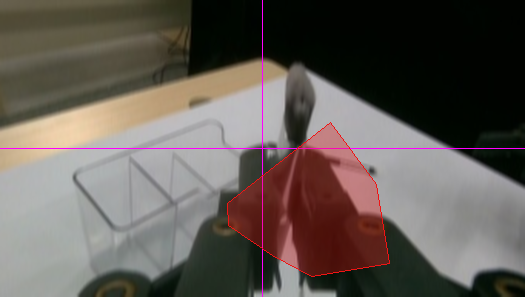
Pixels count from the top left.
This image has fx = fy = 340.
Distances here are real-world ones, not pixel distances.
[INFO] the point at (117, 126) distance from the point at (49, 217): 18 cm
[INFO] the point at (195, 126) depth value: 28 cm
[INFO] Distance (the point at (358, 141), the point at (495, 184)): 21 cm
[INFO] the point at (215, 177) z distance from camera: 32 cm
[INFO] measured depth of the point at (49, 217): 29 cm
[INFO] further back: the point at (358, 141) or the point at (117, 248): the point at (358, 141)
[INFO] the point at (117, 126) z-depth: 45 cm
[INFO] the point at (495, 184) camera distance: 50 cm
